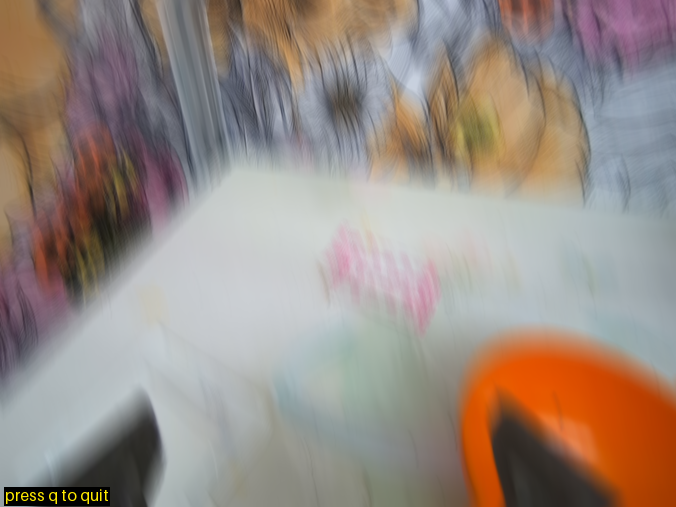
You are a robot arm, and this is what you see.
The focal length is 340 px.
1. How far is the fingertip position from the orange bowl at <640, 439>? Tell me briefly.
About 0.180m.
